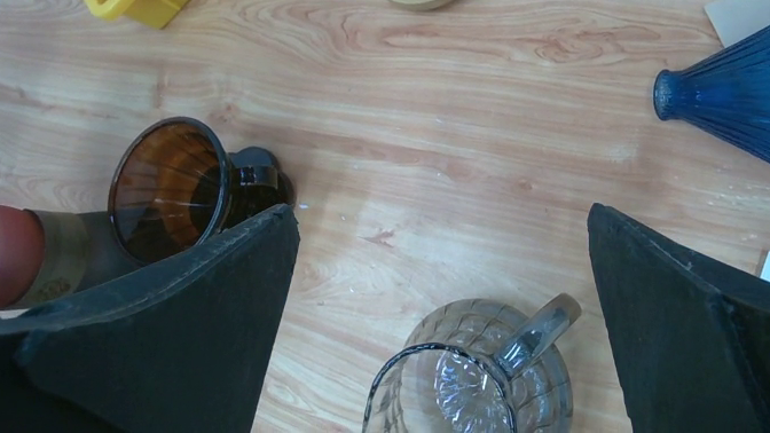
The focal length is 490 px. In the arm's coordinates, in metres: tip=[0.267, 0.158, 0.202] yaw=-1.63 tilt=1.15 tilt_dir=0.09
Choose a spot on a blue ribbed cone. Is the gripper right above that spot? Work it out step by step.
Blue ribbed cone: pixel (756, 94)
Spot straight below the gripper: (530, 251)
Gap right in the picture: about 0.127 m
Gap up in the picture: about 0.071 m
Picture right, in the arm's axes = (cos(yaw), sin(yaw)) = (cos(-1.63), sin(-1.63)) = (-0.059, -0.998)
Picture up, in the arm's axes = (-sin(yaw), cos(yaw)) = (0.998, -0.059)
Move = gap right * picture right + gap up * picture up = 0.127 * (-0.059, -0.998) + 0.071 * (0.998, -0.059) = (0.063, -0.131) m
Target = tip + move = (0.267, 0.158) + (0.063, -0.131) = (0.330, 0.027) m
Distance to move = sqrt(0.063^2 + (-0.131)^2) = 0.145 m
Lined up (within 0.02 m)? 0.145 >= 0.02, so no
